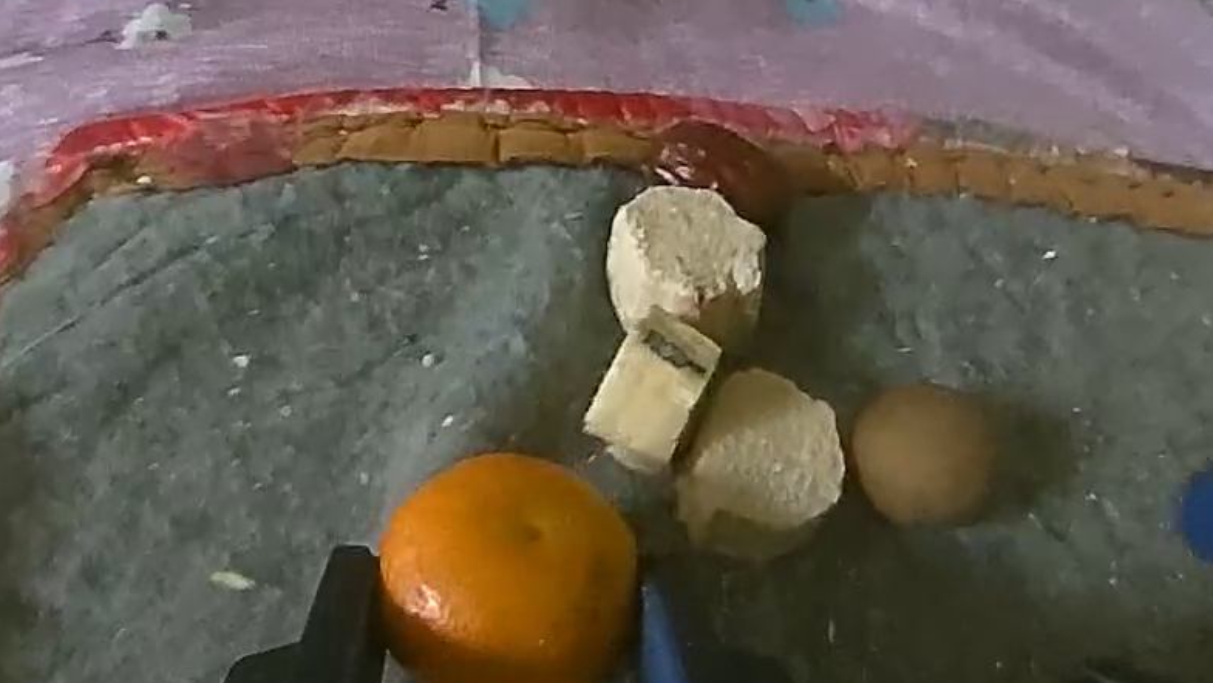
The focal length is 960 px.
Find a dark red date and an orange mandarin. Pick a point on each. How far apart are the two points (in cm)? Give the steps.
Dark red date: pixel (717, 166), depth ~ 16.9 cm
Orange mandarin: pixel (506, 581), depth ~ 10.7 cm
Gap in the image plane ~ 7.2 cm
Depth gap = 16.9 - 10.7 = 6.2 cm
Total distance = sqrt(gap in the image plane**2 + depth gap**2) = sqrt(7.2**2 + 6.2**2) = 9.5 cm
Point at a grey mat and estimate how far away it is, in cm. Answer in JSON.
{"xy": [204, 427], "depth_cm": 15.2}
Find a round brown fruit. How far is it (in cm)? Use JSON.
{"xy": [926, 450], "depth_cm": 13.7}
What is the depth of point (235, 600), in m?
0.14
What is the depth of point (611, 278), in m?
0.16
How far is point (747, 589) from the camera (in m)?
0.14
